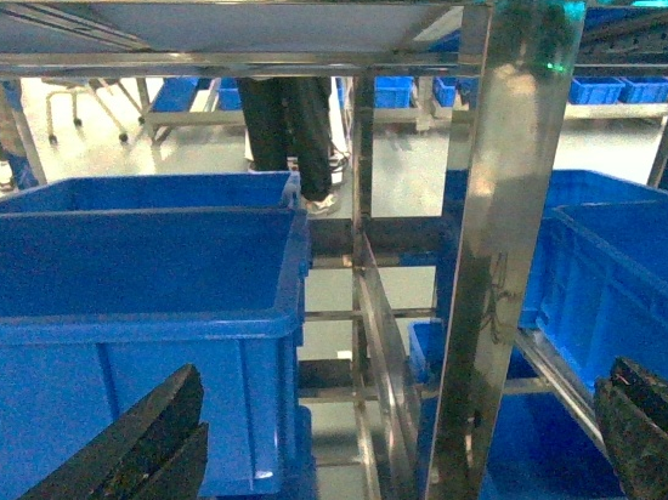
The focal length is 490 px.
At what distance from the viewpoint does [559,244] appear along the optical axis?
0.56 m

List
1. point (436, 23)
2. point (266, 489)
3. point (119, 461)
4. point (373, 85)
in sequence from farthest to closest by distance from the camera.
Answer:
point (373, 85)
point (266, 489)
point (436, 23)
point (119, 461)

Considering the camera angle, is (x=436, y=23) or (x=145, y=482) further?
(x=436, y=23)

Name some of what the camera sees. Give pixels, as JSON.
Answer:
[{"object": "steel shelf", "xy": [497, 272]}]

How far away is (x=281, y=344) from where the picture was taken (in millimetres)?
372

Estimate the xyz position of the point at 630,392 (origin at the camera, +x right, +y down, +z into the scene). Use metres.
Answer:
(0.054, 0.026, 0.086)

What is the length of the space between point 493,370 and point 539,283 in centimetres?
40.9

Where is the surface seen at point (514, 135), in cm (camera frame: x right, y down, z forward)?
(7.3, -4.6, 19.4)

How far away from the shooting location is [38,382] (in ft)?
1.20

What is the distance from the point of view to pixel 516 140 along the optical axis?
7.69 inches

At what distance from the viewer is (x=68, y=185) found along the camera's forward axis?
3.087 ft

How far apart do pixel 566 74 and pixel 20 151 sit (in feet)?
3.44

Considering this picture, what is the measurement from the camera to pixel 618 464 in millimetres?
90

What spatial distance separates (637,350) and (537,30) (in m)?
0.37

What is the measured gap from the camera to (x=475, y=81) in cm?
18.9

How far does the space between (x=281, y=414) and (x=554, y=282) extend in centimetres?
37.7

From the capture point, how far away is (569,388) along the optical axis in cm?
56.8

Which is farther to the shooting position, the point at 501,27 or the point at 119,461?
the point at 501,27
